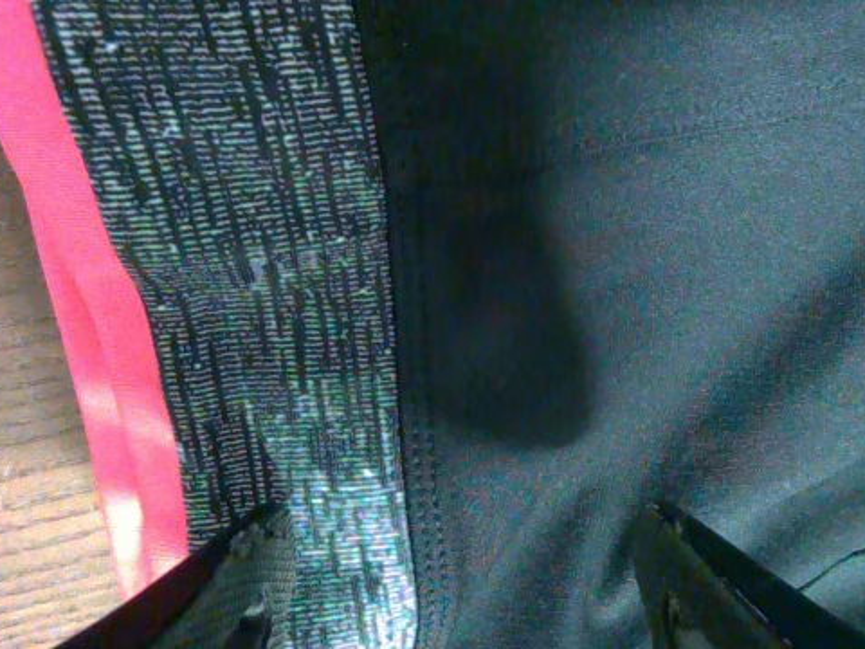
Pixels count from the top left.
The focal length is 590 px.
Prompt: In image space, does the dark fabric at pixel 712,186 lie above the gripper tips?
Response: yes

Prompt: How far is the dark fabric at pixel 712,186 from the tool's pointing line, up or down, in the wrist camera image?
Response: up by 4.7cm

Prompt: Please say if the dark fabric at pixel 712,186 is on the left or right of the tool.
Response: right

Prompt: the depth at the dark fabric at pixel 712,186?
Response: around 10.9cm

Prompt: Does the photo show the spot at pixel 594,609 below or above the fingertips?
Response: below

